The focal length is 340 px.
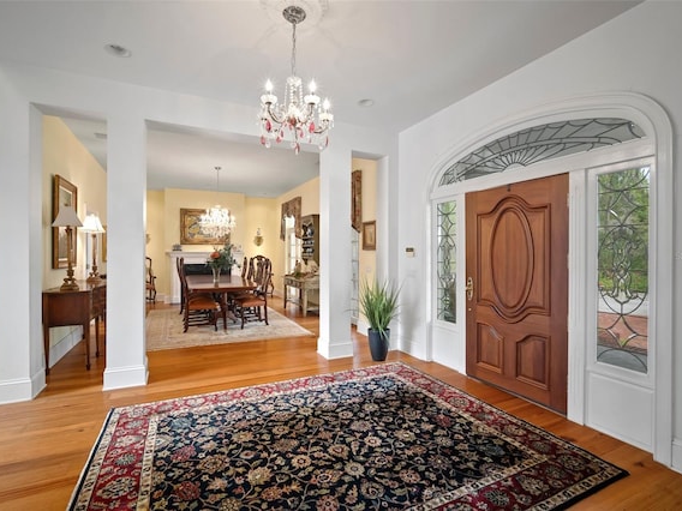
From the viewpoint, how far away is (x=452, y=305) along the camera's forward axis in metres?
3.99

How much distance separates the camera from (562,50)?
8.98ft

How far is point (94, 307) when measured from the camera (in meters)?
3.90

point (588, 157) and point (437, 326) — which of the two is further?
point (437, 326)

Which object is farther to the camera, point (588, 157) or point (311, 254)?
point (311, 254)

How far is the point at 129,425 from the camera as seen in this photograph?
99.2 inches

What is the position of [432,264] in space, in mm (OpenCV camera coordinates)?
(1116, 109, 4213)

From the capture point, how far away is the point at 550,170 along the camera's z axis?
2.87m

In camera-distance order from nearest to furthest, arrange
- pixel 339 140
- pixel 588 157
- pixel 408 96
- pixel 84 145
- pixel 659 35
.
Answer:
pixel 659 35 < pixel 588 157 < pixel 408 96 < pixel 339 140 < pixel 84 145

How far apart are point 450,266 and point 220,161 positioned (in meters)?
4.63

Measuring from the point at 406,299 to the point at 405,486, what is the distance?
280 centimetres

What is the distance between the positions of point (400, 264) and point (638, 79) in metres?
2.94

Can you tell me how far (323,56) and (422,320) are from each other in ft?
10.1

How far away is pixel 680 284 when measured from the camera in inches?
82.8

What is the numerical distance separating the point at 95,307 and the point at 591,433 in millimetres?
4940

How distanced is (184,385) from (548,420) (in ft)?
10.5

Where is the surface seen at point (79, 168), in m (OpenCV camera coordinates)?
(-3.85, -1.28, 4.97)

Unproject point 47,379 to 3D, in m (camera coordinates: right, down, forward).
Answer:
(-2.95, 1.24, 3.37)

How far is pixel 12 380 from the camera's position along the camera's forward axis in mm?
2901

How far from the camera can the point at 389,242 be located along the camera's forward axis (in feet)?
15.3

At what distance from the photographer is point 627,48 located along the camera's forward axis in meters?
2.37

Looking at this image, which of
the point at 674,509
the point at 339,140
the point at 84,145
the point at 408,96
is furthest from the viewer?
the point at 84,145

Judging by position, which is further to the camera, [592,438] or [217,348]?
[217,348]
